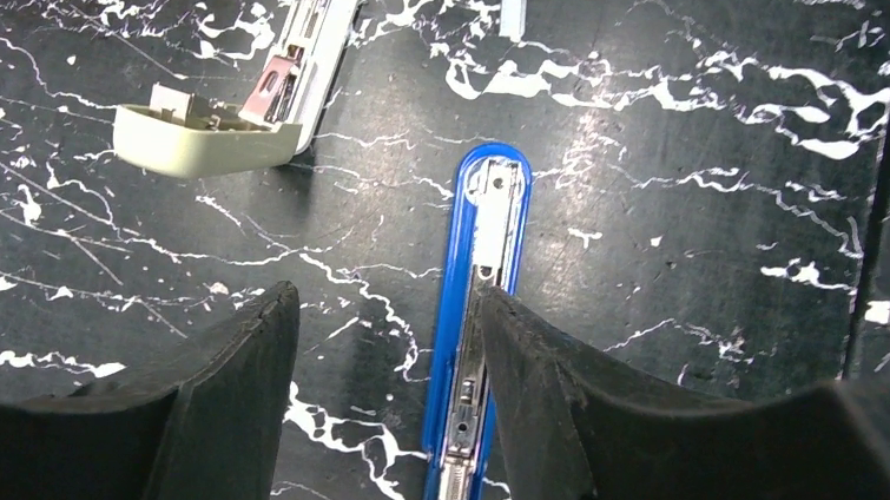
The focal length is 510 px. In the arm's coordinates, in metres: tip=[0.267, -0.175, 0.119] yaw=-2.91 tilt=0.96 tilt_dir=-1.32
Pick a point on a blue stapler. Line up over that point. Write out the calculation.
Blue stapler: at (452, 334)
Spot straight below the gripper: (396, 285)
Offset right in the picture ~ 0.026 m
Offset up in the picture ~ -0.023 m
Picture right, in the arm's axes = (cos(yaw), sin(yaw)) = (cos(-2.91), sin(-2.91)) = (-0.973, -0.230)
Picture up, in the arm's axes = (-sin(yaw), cos(yaw)) = (0.230, -0.973)
Move = offset right * picture right + offset up * picture up = 0.026 * (-0.973, -0.230) + (-0.023) * (0.230, -0.973) = (-0.031, 0.016) m
Target = tip + move = (0.267, -0.175) + (-0.031, 0.016) = (0.236, -0.159) m
Distance to move = sqrt((-0.031)**2 + 0.016**2) = 0.035 m
Lined up before moving (within 0.02 m)? 0.035 >= 0.02, so no
